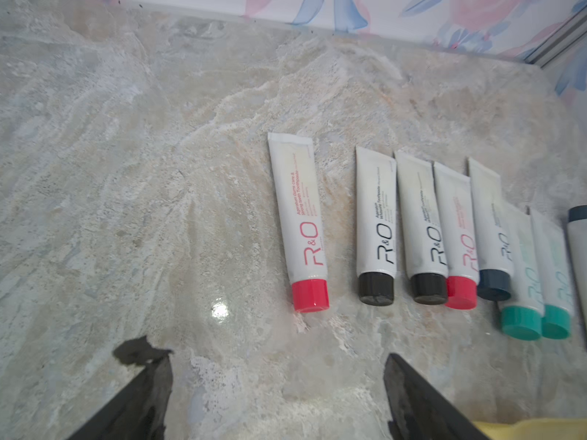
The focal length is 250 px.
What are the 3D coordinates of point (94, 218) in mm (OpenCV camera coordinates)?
(-148, -1, 175)

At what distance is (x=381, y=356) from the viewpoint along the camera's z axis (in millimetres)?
208

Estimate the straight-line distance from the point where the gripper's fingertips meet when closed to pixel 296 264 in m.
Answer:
0.095

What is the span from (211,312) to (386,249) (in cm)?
14.8

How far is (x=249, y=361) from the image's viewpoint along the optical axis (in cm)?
17.6

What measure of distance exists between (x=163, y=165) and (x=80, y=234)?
0.076m

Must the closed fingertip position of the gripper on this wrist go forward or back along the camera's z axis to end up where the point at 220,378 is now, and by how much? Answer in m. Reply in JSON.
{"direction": "forward", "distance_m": 0.072}

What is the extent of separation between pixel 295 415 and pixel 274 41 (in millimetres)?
355

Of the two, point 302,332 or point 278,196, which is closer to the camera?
point 302,332

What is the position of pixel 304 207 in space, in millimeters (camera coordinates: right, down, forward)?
(9, -10, 212)

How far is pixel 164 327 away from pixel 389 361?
14.6 cm

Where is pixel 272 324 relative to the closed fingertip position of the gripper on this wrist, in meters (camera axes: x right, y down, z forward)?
(-0.012, 0.025, 0.095)

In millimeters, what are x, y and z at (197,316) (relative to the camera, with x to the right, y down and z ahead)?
(-70, 66, 175)

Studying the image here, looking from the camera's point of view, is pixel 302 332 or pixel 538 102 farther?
pixel 538 102

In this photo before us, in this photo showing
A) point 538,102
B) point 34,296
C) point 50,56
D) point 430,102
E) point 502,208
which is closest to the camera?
point 34,296

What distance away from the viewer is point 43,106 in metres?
0.190

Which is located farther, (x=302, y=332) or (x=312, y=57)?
(x=312, y=57)

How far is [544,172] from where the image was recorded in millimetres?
376

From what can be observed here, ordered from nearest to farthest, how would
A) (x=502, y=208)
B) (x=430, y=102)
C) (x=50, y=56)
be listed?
1. (x=50, y=56)
2. (x=502, y=208)
3. (x=430, y=102)

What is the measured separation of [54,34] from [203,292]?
0.853ft

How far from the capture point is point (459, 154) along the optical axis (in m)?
0.330

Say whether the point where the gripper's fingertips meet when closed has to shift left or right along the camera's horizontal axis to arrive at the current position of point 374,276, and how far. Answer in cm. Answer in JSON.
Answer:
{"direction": "right", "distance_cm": 6.9}

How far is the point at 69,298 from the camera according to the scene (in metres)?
0.155

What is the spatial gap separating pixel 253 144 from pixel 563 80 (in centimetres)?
67.1

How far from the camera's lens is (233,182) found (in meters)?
0.220

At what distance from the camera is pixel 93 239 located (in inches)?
6.71

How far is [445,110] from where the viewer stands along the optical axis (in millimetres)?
354
